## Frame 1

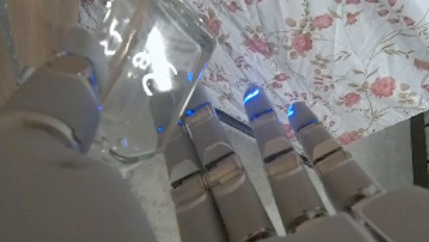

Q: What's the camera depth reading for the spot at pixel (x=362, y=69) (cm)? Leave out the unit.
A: 69.8
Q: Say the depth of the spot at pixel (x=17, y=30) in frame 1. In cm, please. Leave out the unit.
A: 51.4
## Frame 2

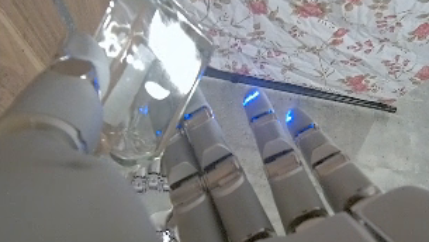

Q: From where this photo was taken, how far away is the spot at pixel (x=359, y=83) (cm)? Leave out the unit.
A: 96.0
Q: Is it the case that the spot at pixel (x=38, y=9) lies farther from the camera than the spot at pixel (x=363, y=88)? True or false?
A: false
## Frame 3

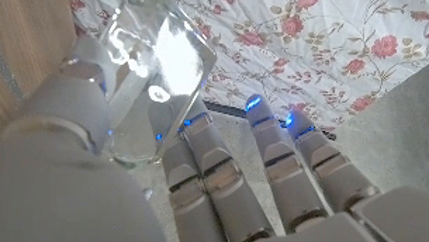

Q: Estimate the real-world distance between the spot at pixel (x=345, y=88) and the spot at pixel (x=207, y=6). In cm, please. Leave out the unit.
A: 44.5
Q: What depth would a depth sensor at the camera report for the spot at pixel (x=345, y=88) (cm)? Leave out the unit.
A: 87.1
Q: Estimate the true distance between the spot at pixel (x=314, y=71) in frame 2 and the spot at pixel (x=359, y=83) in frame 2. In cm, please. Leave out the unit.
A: 16.3
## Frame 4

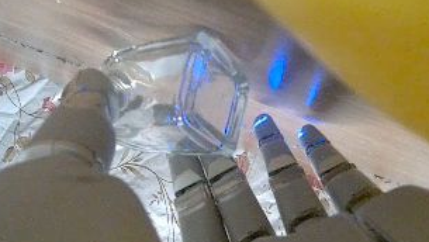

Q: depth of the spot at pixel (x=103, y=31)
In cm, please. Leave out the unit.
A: 19.0
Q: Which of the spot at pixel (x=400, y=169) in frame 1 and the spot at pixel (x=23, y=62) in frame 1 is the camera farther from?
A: spot at pixel (x=400, y=169) in frame 1
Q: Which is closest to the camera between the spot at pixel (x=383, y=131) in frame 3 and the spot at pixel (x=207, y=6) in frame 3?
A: spot at pixel (x=207, y=6) in frame 3
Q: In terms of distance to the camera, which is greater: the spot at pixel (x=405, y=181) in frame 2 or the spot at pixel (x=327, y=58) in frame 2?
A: spot at pixel (x=405, y=181) in frame 2
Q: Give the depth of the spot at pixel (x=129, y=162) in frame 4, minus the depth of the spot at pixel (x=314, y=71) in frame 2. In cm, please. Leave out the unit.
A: -33.9
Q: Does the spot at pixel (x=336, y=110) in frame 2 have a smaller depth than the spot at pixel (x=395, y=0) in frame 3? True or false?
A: false
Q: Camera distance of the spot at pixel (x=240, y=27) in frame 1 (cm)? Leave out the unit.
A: 70.9
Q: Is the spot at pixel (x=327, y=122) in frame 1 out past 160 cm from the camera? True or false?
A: false
